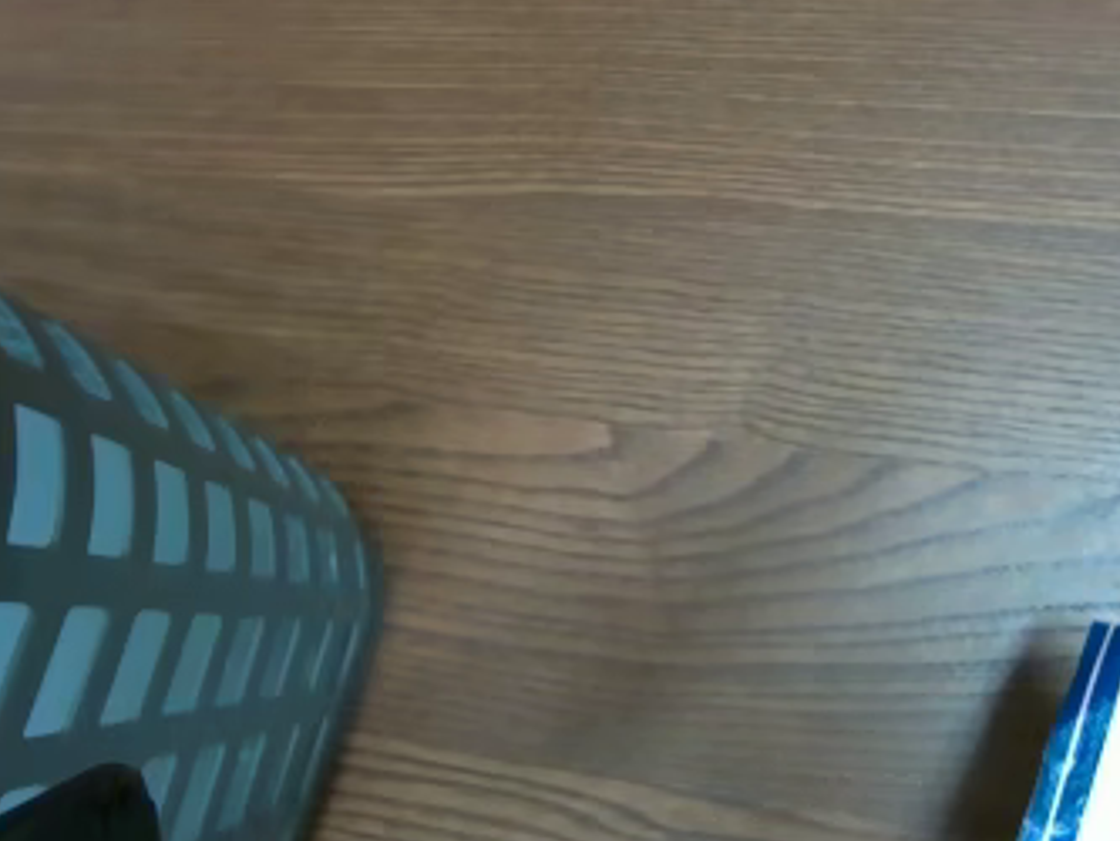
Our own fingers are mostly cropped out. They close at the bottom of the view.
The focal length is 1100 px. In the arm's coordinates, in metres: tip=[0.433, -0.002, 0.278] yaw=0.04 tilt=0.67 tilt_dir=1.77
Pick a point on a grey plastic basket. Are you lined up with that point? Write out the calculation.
Grey plastic basket: at (1, 576)
Going straight down, the gripper lands at: (809, 714)
Error right in the picture ≈ -0.130 m
Error up in the picture ≈ 0.028 m
Picture right, in the arm's axes = (cos(yaw), sin(yaw)) = (cos(0.04), sin(0.04)) = (0.999, 0.040)
Picture up, in the arm's axes = (-sin(yaw), cos(yaw)) = (-0.040, 0.999)
Move = error right × picture right + error up × picture up = -0.130 × (0.999, 0.040) + 0.028 × (-0.040, 0.999) = (-0.131, 0.023) m
New position = tip + move = (0.433, -0.002) + (-0.131, 0.023) = (0.302, 0.021) m
Distance to move = √((-0.131)² + 0.023²) = 0.133 m
Lined up (within 0.02 m)? 0.133 ≥ 0.02, so no
